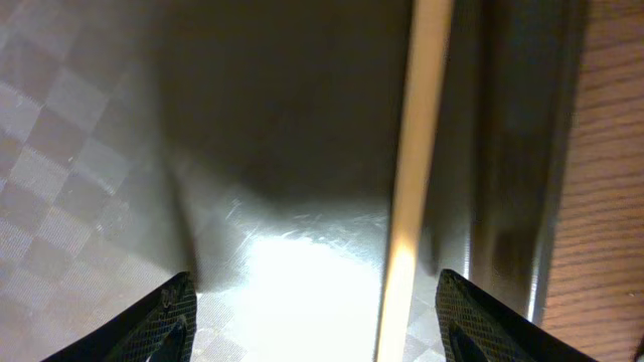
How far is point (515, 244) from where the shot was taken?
104mm

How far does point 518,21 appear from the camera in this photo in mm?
82

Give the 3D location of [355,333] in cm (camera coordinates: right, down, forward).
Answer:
(1.3, 5.4, 11.3)

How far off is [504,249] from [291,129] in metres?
0.08

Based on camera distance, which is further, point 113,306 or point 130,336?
point 113,306

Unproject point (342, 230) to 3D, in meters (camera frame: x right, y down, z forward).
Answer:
(0.007, 0.016, 0.099)

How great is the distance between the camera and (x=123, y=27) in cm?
7.9

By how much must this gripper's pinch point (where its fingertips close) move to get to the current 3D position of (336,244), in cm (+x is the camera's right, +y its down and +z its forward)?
(0.6, -1.5, 0.6)

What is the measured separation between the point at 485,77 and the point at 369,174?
0.04 m

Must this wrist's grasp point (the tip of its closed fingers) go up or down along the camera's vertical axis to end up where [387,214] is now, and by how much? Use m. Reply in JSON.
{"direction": "up", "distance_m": 0.024}

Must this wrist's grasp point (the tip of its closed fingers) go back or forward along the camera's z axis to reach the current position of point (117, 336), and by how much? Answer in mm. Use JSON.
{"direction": "back", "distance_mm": 33}

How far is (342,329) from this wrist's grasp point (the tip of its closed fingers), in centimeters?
2.6

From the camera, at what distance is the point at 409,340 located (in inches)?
4.52

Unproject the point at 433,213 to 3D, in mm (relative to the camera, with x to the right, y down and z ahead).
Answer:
(34, 10, 98)

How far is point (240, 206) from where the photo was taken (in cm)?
9.6

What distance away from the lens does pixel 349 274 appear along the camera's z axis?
105 millimetres

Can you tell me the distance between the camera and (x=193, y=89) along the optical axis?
0.08m

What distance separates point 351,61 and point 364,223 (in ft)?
0.15

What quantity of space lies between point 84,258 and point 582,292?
16.7 cm

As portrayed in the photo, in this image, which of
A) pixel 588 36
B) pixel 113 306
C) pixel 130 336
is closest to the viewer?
pixel 130 336

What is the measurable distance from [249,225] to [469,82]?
7.3 centimetres

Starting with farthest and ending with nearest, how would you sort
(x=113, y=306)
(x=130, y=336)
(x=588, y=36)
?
(x=113, y=306) > (x=588, y=36) > (x=130, y=336)

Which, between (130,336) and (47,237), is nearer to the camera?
(130,336)

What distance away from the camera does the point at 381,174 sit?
94 millimetres

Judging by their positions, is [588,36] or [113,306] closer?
[588,36]

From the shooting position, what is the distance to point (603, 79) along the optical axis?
89 mm

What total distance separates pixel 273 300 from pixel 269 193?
3.8cm
